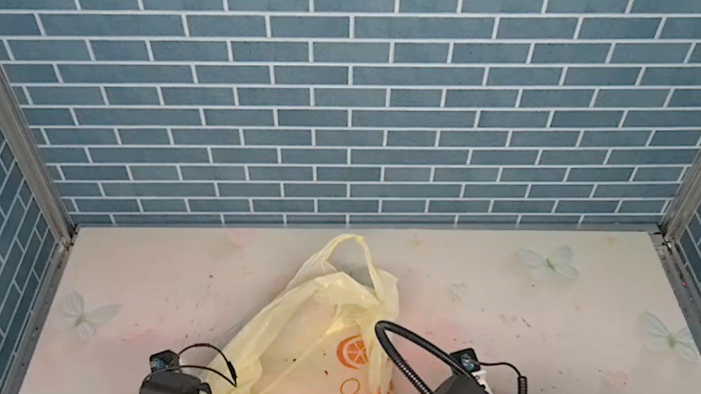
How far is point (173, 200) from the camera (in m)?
1.229
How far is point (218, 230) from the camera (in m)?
1.244
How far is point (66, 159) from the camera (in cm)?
113.9
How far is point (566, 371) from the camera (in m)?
1.037
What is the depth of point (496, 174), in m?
1.182
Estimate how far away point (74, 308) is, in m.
1.118
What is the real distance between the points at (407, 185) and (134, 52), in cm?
51.4
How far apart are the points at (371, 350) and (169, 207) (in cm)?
53.6
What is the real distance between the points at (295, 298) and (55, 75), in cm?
53.3
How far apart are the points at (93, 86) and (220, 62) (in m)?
0.215
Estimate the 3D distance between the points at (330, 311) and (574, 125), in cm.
52.6
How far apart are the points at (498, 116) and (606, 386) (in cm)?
47.7
